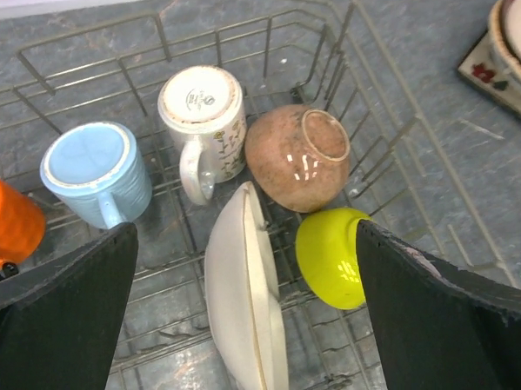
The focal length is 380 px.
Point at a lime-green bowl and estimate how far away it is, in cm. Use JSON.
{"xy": [327, 229], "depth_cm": 38.5}
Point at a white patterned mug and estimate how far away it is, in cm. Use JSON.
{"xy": [199, 101], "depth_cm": 38.0}
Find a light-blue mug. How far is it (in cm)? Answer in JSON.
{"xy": [94, 175], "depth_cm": 37.7}
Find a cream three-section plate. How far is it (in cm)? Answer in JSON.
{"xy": [245, 315], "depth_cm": 24.2}
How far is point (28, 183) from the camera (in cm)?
50.3
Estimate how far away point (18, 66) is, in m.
0.557
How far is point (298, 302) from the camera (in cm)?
47.0
